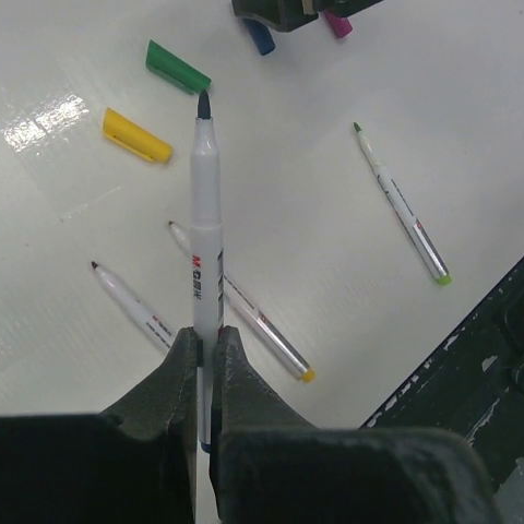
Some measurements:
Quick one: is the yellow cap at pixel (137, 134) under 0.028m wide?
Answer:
Yes
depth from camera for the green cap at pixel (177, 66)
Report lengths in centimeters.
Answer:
24.9cm
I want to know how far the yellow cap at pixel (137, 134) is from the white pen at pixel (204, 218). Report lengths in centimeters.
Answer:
14.2cm
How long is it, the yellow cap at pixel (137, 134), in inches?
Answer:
1.6in
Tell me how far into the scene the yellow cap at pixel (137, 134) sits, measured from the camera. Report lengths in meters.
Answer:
0.238m
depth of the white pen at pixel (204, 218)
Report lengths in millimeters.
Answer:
118mm
